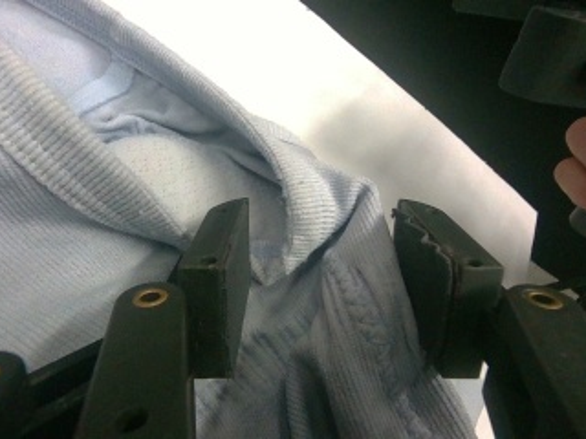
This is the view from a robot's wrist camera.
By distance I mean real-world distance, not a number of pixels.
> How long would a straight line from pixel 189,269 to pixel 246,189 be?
9.3 cm.
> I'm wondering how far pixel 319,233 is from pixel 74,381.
8.8 cm.
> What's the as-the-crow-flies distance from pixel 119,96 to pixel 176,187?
5.1 cm.
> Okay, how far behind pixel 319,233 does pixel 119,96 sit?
2.6 cm.
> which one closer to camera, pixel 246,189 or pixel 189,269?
Pixel 189,269.
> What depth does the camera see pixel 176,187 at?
15.0 cm.
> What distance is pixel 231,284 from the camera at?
8.4 cm.
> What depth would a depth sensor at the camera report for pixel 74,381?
6.7 cm.
